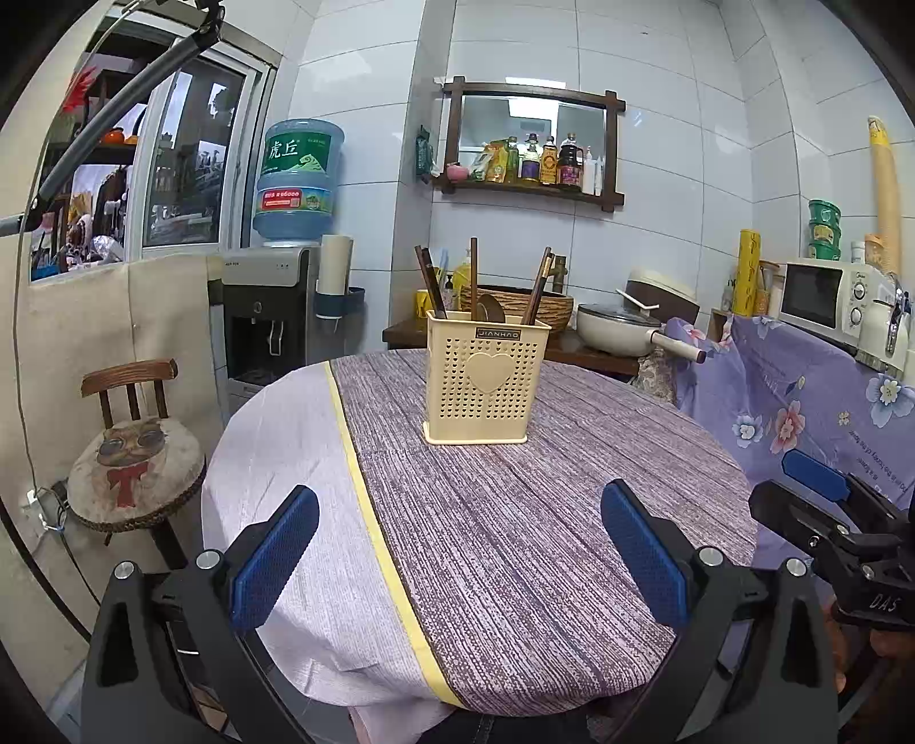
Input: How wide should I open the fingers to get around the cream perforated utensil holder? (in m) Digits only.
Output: 0.135
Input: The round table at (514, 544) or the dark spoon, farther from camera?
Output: dark spoon
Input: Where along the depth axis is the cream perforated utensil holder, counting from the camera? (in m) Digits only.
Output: 0.409
